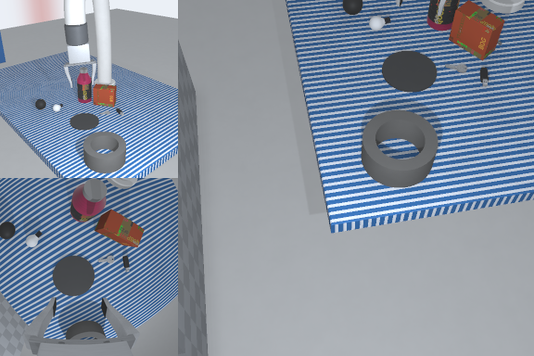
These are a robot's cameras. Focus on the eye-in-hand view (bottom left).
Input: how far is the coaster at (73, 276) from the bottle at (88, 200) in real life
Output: 17.9 centimeters
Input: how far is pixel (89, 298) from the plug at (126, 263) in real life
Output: 12.6 centimeters
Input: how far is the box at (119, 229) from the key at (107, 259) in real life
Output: 9.5 centimeters
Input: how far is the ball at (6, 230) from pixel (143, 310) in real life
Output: 43.2 centimeters
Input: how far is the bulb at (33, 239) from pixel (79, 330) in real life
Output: 24.4 centimeters
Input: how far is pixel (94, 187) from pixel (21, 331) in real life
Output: 82.9 centimeters
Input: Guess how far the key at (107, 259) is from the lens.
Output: 29.2 centimeters
